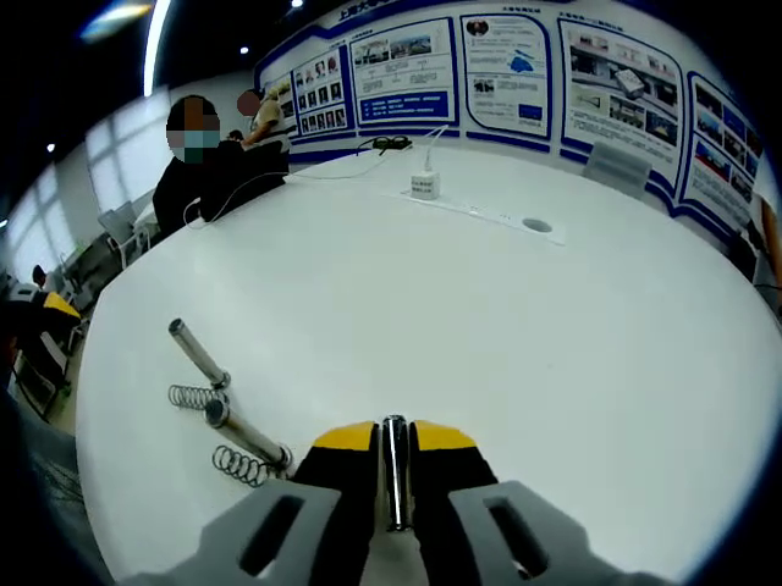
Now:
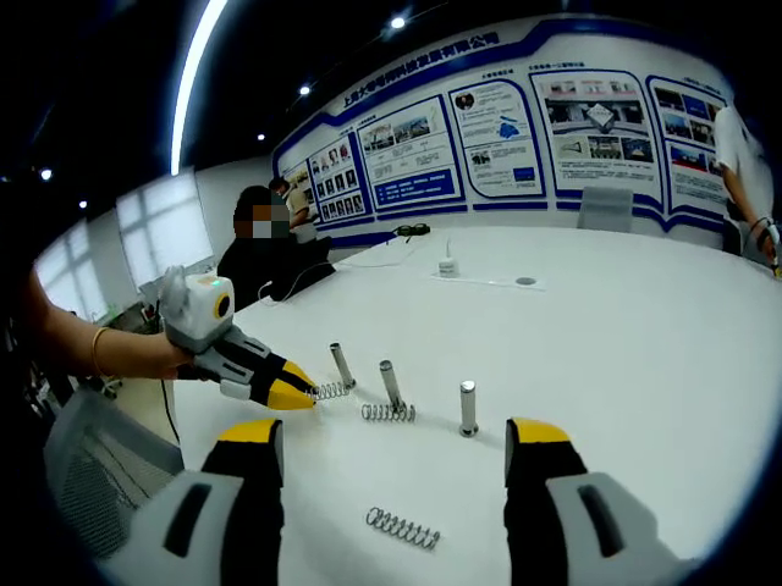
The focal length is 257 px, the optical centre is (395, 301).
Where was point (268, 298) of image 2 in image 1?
[199, 220]
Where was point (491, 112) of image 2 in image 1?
[506, 44]
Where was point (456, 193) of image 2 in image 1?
[449, 117]
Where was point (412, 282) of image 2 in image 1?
[370, 201]
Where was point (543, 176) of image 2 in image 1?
[551, 119]
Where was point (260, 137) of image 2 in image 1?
[244, 50]
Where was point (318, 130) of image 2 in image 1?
[307, 42]
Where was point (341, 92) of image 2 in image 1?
[338, 6]
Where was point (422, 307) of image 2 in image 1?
[373, 239]
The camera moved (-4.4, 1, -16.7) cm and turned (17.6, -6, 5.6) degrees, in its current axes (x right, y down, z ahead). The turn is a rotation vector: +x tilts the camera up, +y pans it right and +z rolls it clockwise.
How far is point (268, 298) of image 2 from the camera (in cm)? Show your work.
In image 1: (199, 220)
Lens distortion: too large to triangulate
Depth by eye ≈ 74.2 cm
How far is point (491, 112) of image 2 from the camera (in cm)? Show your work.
In image 1: (506, 44)
Lens distortion: too large to triangulate
Depth by eye ≈ 161.0 cm
